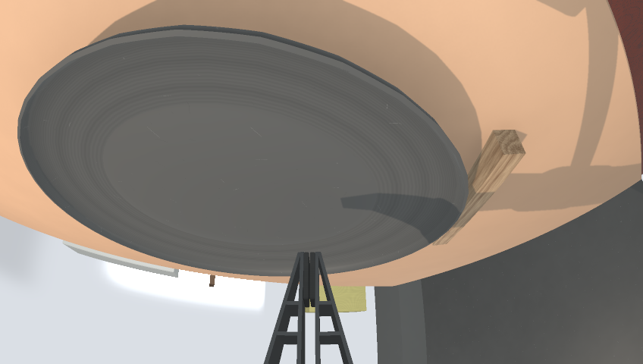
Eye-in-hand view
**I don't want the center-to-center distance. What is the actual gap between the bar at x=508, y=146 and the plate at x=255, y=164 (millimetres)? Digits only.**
16

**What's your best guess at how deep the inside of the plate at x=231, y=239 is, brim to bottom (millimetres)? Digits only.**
23

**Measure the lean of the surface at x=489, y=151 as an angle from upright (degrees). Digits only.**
0

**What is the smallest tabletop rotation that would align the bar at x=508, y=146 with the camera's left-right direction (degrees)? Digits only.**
82

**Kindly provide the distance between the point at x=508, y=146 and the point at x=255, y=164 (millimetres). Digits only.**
119

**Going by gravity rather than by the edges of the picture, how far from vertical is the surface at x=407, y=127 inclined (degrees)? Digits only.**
61

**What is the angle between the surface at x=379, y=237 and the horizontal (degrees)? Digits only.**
21

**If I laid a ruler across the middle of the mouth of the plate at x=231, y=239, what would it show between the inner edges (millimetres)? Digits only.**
261

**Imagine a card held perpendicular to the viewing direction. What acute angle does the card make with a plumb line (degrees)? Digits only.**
30

